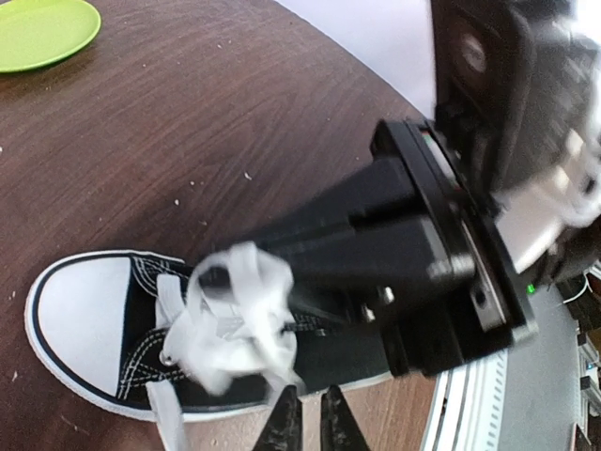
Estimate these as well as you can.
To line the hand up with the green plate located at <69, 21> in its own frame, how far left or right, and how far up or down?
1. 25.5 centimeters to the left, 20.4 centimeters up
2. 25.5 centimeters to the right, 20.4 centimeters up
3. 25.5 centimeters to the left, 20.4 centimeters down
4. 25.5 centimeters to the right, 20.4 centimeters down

1

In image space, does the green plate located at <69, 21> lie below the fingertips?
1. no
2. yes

1

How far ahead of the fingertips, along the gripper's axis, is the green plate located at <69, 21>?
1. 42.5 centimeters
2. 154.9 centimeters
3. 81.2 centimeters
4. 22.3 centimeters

4

